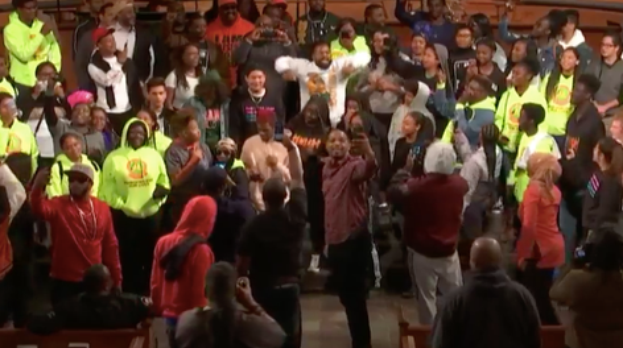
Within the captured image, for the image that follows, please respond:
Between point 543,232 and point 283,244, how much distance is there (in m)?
1.88

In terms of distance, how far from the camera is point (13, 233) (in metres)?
8.87

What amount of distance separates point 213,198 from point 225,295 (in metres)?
1.96

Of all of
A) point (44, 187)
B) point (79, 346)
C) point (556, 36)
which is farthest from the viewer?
point (556, 36)

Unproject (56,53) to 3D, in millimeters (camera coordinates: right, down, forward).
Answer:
(-2211, -1045, 11103)

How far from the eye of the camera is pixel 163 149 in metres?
8.76

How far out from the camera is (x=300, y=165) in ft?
28.6

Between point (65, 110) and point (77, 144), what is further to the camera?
point (65, 110)

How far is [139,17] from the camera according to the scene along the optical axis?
39.5 feet

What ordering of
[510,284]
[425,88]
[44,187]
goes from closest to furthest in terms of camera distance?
[510,284] → [44,187] → [425,88]

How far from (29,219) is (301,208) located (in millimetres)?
2807

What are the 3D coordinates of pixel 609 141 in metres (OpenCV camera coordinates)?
(1.87, -0.20, 8.02)

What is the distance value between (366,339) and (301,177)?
4.79ft

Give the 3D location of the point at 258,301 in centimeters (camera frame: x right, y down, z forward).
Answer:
(-28, 68, 677)

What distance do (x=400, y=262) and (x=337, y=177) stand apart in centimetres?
194

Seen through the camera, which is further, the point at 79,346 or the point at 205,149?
the point at 205,149

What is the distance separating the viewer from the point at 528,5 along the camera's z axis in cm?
1491

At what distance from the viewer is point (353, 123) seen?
893 cm

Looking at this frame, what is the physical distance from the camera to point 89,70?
10234 millimetres

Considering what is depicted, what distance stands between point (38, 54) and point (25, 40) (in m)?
0.16

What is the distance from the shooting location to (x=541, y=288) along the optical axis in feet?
26.1

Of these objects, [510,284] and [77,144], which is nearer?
[510,284]

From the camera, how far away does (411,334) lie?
6772 mm
